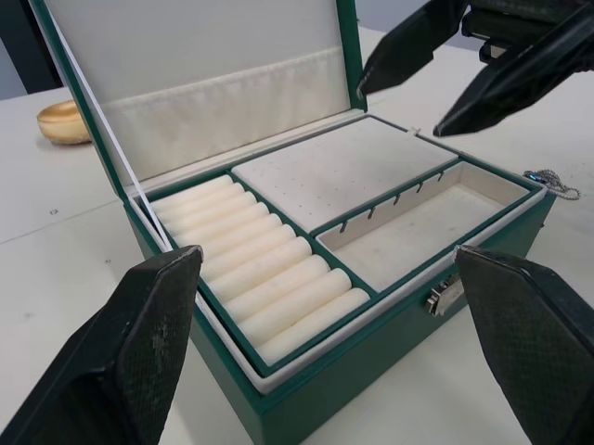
How far from the camera would you say the tray at (352, 199) is? (Unit: cm) Answer: 23.1
Distance from camera: which is greater, the metal clasp at (444, 295) or the point at (314, 190)? Answer: point at (314, 190)
Work out how far the point at (426, 313) is from the camera's viewpoint. (Unit: cm) Answer: 18.8
